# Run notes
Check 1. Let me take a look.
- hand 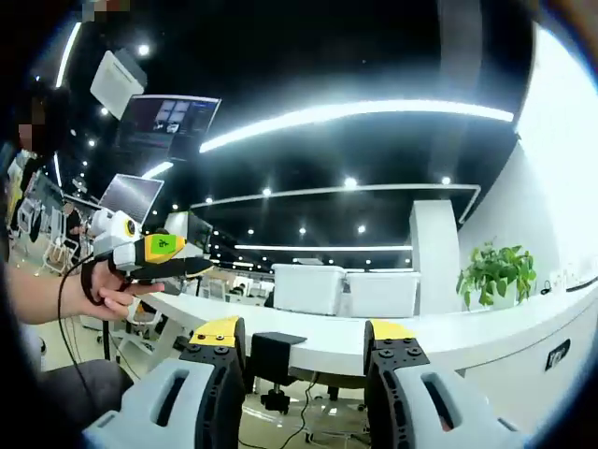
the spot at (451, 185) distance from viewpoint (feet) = 8.7
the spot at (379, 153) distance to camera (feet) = 8.5
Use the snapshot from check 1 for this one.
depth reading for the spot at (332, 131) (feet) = 7.9
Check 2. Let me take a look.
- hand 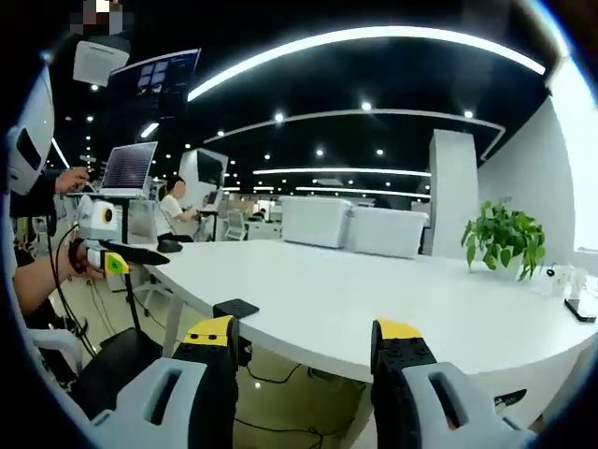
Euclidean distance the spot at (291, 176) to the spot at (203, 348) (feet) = 16.3
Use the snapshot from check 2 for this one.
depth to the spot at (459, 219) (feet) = 7.3
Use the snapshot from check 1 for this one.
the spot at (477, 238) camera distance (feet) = 9.1
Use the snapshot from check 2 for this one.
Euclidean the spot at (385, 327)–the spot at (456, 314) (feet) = 1.0
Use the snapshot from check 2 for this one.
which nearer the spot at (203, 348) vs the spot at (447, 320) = spot at (203, 348)
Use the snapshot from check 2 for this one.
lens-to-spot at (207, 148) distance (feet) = 15.2
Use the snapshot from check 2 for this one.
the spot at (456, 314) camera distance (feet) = 0.8
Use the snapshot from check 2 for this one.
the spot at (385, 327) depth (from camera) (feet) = 0.3
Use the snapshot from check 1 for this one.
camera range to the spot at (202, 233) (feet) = 6.9
